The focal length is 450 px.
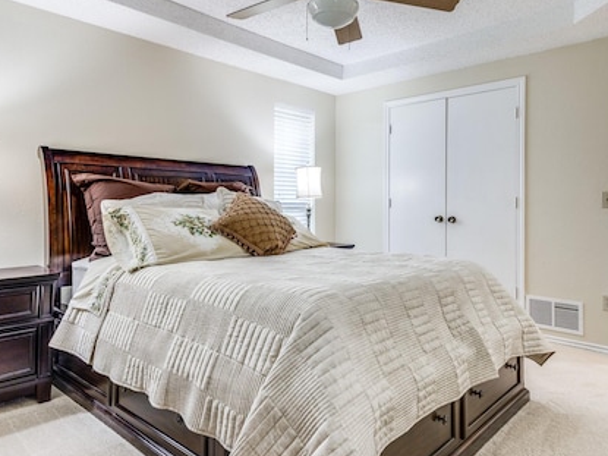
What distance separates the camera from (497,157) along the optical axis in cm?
395

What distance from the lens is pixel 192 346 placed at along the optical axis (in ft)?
5.73

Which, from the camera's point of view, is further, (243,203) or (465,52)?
(465,52)

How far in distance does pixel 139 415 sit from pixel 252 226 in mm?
1140

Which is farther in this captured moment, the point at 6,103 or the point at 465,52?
the point at 465,52

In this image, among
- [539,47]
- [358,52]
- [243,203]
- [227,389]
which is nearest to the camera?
[227,389]

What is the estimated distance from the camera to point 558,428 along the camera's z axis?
7.37 ft

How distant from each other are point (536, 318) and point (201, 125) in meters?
3.33

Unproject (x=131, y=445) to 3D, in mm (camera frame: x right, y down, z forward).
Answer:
(-797, 1000, 2153)

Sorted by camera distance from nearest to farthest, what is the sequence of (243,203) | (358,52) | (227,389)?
(227,389)
(243,203)
(358,52)

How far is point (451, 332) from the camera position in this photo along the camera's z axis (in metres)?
1.92

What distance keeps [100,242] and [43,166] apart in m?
0.69

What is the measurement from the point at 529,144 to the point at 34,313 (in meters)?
3.82

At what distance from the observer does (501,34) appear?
11.6 feet

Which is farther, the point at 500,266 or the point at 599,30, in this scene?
the point at 500,266

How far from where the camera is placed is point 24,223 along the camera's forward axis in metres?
2.98

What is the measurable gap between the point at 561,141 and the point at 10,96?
13.2 feet

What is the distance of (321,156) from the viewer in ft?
16.7

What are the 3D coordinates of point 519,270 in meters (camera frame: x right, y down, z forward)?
(1.87, 0.36, 3.85)

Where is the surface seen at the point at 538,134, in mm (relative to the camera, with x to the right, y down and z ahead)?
(1982, -795, 3706)

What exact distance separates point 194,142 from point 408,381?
9.61ft

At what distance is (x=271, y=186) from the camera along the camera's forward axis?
14.9 feet

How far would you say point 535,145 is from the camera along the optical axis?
3730mm
